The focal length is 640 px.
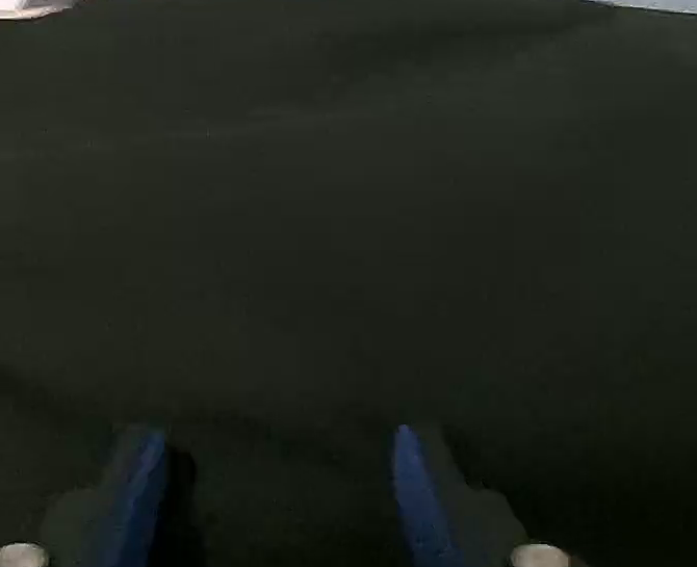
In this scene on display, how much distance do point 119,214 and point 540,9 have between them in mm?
162

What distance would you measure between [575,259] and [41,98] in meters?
0.193

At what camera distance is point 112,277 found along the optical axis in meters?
0.153

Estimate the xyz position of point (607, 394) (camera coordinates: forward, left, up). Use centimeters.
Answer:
(12.5, -5.4, -2.3)

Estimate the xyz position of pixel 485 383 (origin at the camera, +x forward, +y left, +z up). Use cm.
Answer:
(12.9, -2.8, -2.1)

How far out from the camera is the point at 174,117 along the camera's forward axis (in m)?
0.197

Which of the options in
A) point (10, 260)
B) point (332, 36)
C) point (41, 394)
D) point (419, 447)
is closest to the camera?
point (419, 447)

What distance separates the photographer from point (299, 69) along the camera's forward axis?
0.665 ft

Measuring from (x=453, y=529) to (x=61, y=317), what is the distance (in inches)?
4.28

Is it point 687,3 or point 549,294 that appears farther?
point 687,3

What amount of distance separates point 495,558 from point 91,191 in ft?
0.476

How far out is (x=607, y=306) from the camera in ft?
0.452

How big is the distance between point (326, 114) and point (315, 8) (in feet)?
0.201

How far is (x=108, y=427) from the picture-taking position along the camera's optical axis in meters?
0.129

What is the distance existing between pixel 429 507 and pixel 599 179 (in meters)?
0.106

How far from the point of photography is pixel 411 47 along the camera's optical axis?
20.4 centimetres

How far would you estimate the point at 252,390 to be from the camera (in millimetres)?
132

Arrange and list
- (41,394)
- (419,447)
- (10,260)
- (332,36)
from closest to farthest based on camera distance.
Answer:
(419,447) → (41,394) → (10,260) → (332,36)

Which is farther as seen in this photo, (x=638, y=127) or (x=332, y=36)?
(x=332, y=36)

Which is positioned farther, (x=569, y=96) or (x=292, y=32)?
(x=292, y=32)

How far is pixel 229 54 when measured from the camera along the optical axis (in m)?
0.210

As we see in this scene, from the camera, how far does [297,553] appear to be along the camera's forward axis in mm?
109

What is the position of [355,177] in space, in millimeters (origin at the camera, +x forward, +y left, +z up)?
(164, -2, 27)
